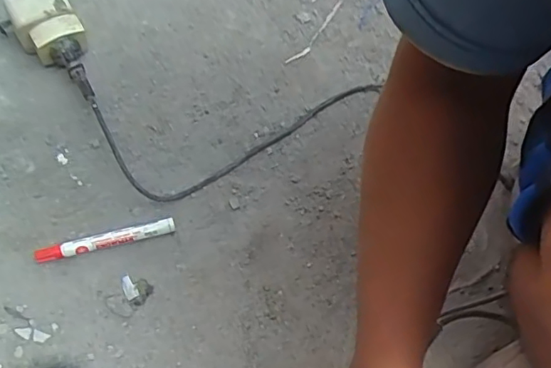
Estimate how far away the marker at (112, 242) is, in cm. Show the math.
Edges: (33, 257), (174, 224)
Real size across the view ≈ 15.5 cm
Size in the image = sqrt((174 - 33)^2 + (257 - 224)^2) = 145 px
Focal length ≈ 550 px
Depth = focal length * real size / size in the image = 550 * 15.5 / 145 = 58.8 cm
